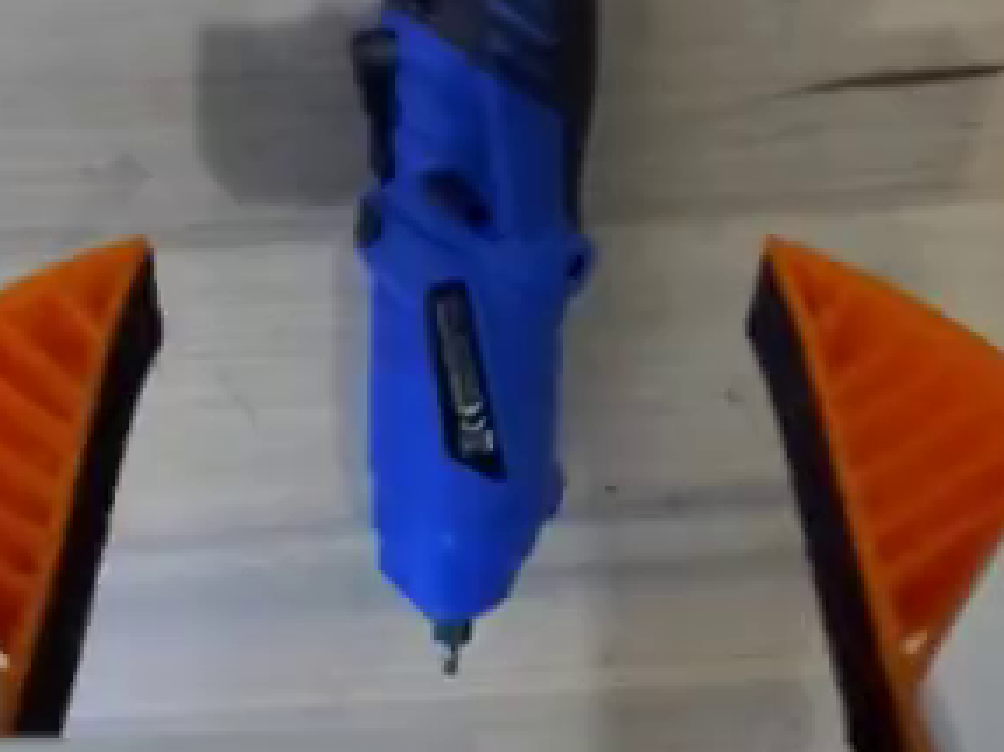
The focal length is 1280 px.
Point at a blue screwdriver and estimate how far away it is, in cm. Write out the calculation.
Pixel: (467, 243)
Opposite edges: (358, 216), (578, 216)
Apparent size = 578 − 358 = 220 px
Real size ≈ 5.4 cm
Depth = focal length × real size ÷ apparent size = 1280 × 5.4 ÷ 220 = 31.4 cm
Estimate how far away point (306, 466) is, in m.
0.37
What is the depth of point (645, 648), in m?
0.40
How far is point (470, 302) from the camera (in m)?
0.31
